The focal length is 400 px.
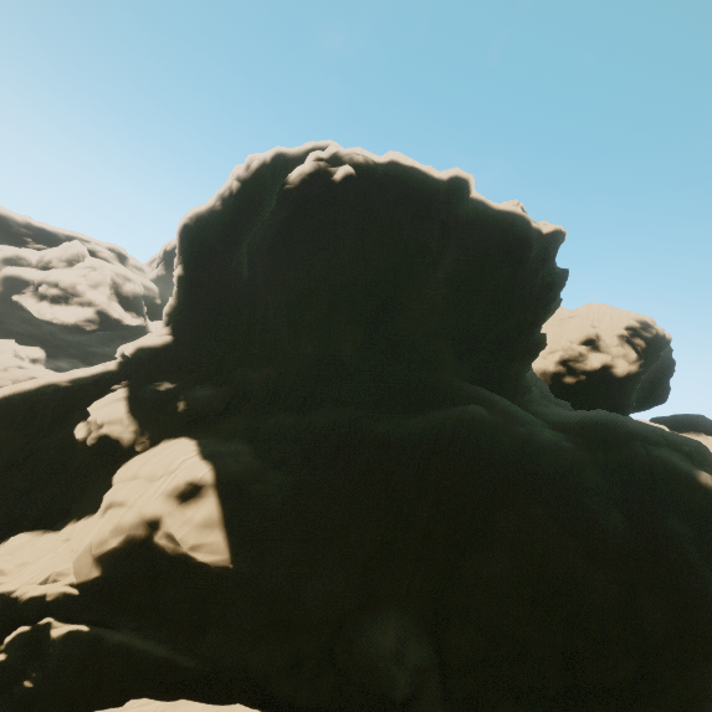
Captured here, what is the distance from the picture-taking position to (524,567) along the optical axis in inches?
841

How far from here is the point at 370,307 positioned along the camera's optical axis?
30.9 m

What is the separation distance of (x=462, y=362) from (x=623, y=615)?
20.2 m

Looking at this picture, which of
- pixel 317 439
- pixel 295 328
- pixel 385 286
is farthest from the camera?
pixel 295 328

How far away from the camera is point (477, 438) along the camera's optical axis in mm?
27268

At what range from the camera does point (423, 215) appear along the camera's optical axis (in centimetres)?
3185

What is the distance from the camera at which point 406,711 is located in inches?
735

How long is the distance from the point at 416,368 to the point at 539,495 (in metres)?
12.5

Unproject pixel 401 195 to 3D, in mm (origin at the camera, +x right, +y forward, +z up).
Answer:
(3593, 30844, 12494)

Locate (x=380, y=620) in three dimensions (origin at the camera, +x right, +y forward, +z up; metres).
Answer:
(1.37, 21.62, -14.38)

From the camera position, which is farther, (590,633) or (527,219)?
(527,219)

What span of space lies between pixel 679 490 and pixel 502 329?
58.5 feet

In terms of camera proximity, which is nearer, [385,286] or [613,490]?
[613,490]

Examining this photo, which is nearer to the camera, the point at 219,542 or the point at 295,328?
the point at 219,542

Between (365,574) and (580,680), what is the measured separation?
453 inches

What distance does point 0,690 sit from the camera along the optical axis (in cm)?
1831

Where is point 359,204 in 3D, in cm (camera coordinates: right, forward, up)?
(29, 2924, 1118)

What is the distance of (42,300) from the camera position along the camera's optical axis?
3109 inches

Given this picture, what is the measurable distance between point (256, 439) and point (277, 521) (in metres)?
6.81

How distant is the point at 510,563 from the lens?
2206 cm

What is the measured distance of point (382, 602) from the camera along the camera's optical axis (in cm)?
2279

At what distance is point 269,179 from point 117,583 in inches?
1121

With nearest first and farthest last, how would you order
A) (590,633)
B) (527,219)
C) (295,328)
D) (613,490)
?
(590,633) → (613,490) → (295,328) → (527,219)
